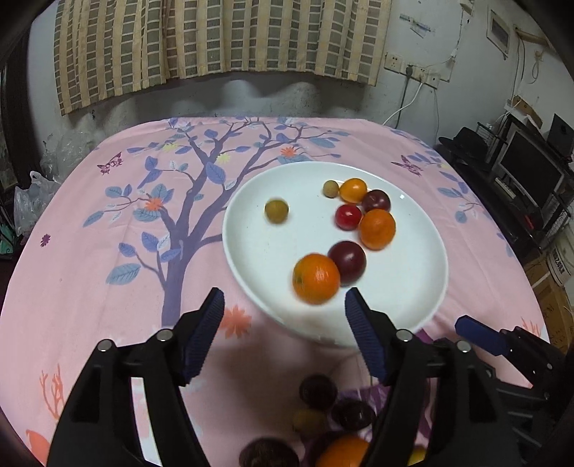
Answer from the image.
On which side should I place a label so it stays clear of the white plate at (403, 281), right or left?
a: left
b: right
a
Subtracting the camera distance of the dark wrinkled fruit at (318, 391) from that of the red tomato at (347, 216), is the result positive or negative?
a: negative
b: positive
b
